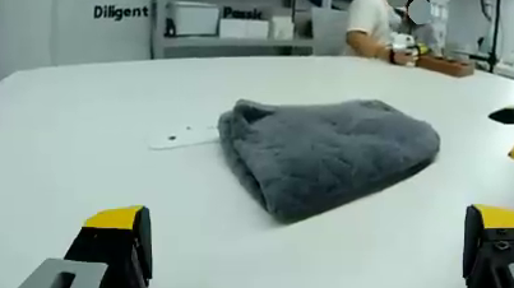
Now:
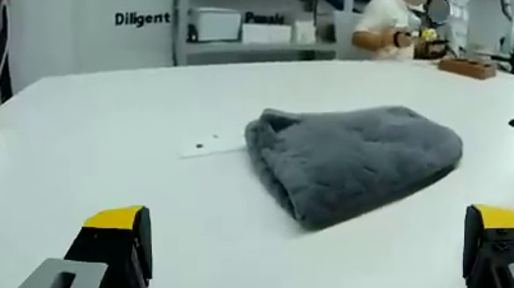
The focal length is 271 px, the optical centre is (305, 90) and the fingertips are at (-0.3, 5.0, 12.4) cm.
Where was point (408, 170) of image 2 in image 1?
[383, 163]
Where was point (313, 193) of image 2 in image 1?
[285, 185]
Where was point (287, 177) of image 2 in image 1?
[260, 169]
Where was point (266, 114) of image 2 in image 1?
[239, 105]
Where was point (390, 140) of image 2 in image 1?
[365, 133]
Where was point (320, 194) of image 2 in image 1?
[293, 186]
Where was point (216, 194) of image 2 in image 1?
[187, 186]
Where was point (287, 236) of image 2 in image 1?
[261, 228]
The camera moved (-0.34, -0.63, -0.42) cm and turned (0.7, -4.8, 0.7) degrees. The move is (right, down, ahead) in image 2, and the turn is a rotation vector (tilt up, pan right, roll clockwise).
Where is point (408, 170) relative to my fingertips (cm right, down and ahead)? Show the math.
Match in image 1: (383, 163)
Lens distortion: too large to triangulate
Estimated depth: about 26.1 cm
Right of the camera: about 10.8 cm
Down from the camera: about 8.3 cm
From the fingertips = (right, down, depth) - fingertips = (10.8, 8.3, 26.1) - (-0.3, 5.0, 12.4) = (11.1, 3.3, 13.7) cm
Between the fingers? no
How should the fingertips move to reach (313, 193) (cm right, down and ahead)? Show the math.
Match in image 1: (285, 185)
Lens distortion: small
Without the rotation = (285, 185) rotated by (-0.7, 4.8, -0.7) degrees = (309, 189)
Parallax in x = 309 - 313 = -4 px, too small to triangulate
Estimated depth: about 20.9 cm
Right of the camera: about 0.6 cm
Down from the camera: about 8.3 cm
From the fingertips = (right, down, depth) - fingertips = (0.6, 8.3, 20.9) - (-0.3, 5.0, 12.4) = (0.9, 3.3, 8.5) cm
Between the fingers? no
